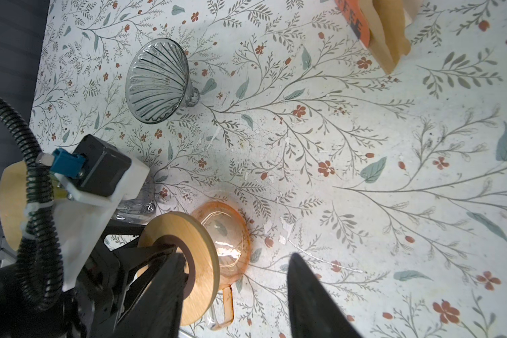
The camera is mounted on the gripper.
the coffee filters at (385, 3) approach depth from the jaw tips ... 6 inches
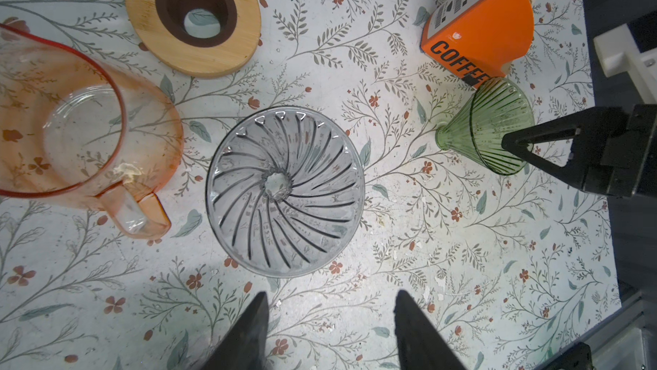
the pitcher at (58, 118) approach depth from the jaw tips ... 5 inches
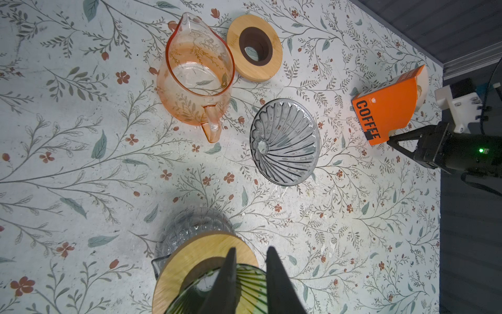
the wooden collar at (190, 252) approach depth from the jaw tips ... 2 inches
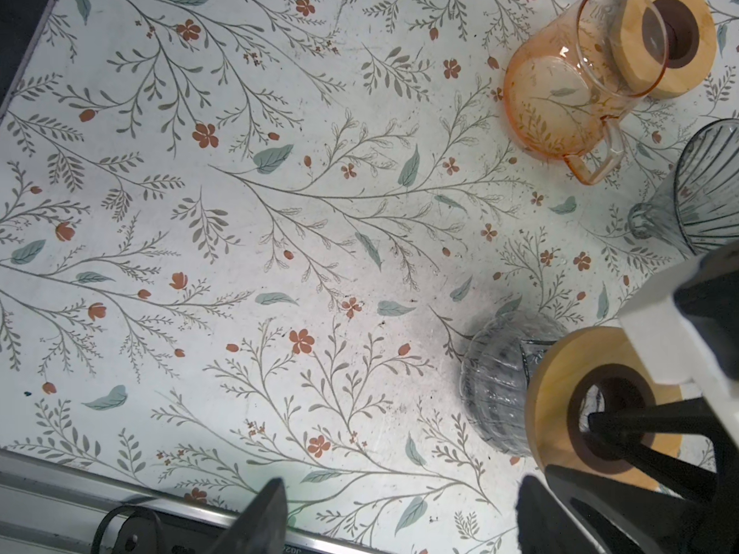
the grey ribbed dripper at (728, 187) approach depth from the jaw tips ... 9 inches
